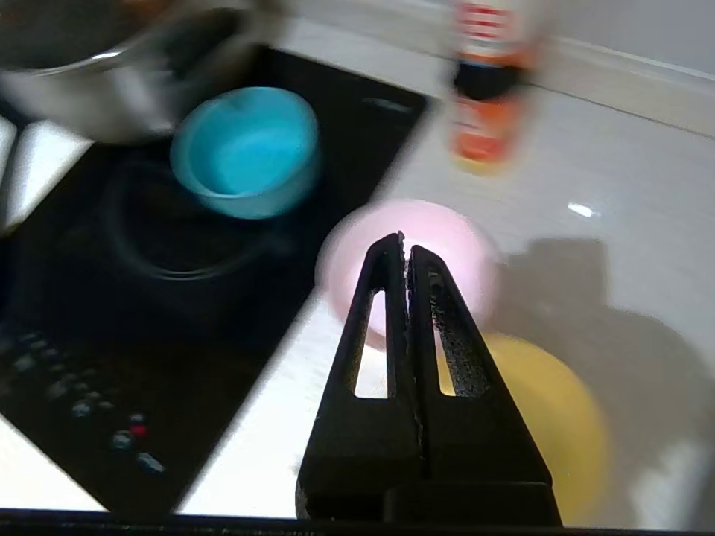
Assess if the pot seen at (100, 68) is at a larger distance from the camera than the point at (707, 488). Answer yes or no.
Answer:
Yes.
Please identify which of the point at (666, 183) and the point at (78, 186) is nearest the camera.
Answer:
point at (666, 183)
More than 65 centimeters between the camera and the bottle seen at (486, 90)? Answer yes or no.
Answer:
No.
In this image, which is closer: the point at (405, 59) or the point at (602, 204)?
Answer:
point at (602, 204)
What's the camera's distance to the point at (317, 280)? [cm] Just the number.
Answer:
39.3
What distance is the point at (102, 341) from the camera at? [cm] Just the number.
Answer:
40.4
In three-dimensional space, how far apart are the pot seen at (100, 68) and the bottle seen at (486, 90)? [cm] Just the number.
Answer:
29.0
